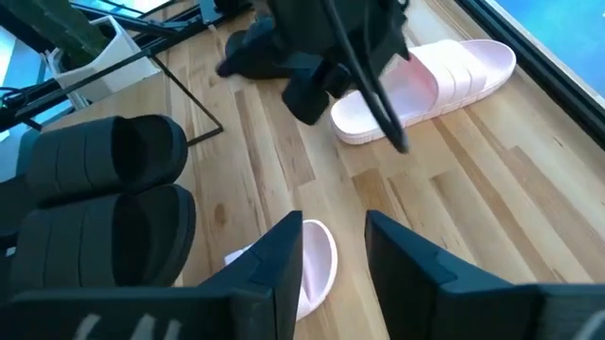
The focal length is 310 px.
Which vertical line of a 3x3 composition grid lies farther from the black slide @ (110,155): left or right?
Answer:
Right.
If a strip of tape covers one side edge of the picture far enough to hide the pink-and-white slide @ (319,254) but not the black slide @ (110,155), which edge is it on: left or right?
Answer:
Right.
